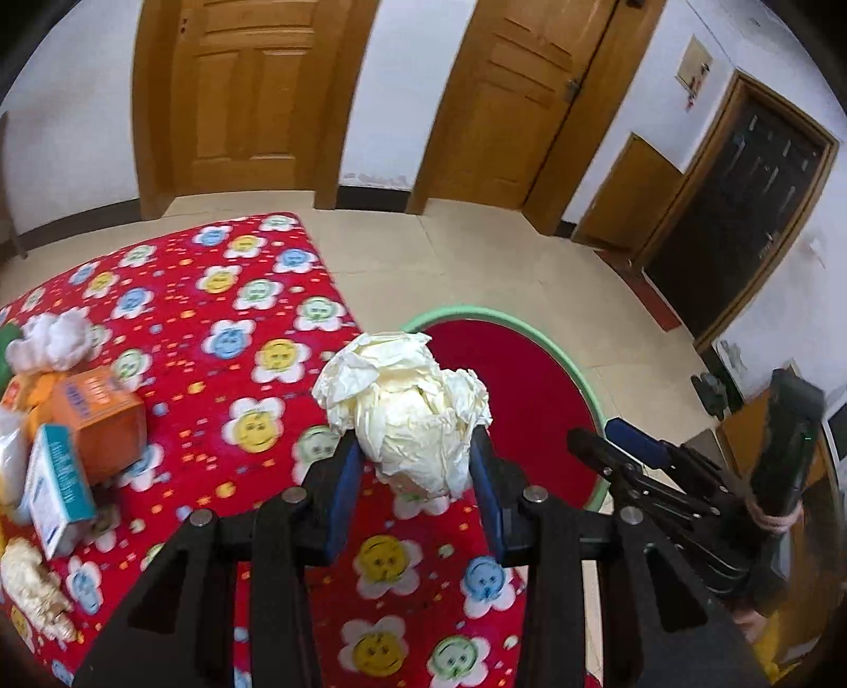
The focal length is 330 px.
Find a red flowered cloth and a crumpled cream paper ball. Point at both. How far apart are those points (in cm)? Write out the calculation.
Red flowered cloth: pixel (222, 328), depth ≈ 21.0 cm
Crumpled cream paper ball: pixel (407, 407), depth ≈ 10.0 cm
Difference across the image ≈ 14.7 cm
Depth difference = 21.0 - 10.0 = 11.0 cm
Straight-line distance = sqrt(difference across the image^2 + depth difference^2) = sqrt(14.7^2 + 11.0^2) = 18.4 cm
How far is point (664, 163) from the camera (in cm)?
142.5
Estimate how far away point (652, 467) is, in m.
0.18
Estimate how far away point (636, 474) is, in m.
0.13
